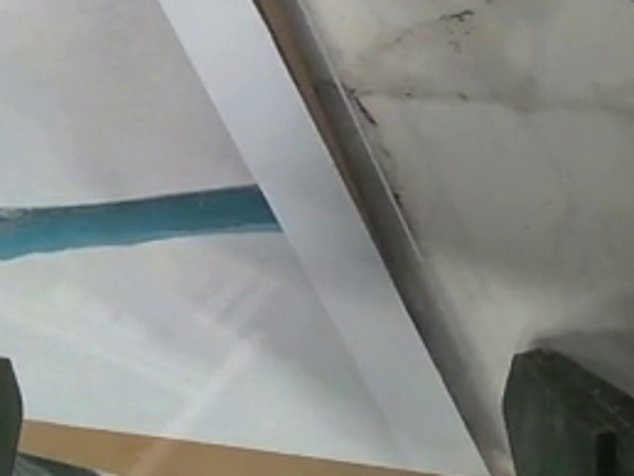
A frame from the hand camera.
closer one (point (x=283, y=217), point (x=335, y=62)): Point (x=335, y=62)
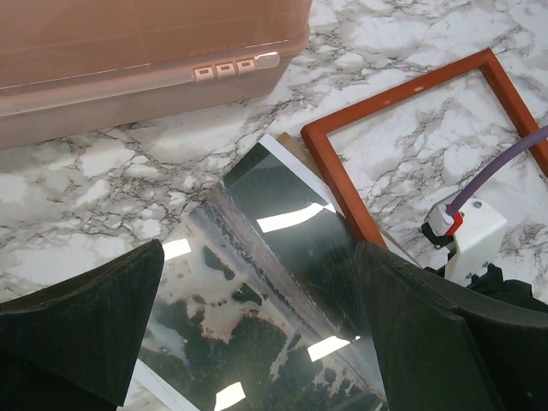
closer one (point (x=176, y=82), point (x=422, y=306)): Point (x=422, y=306)
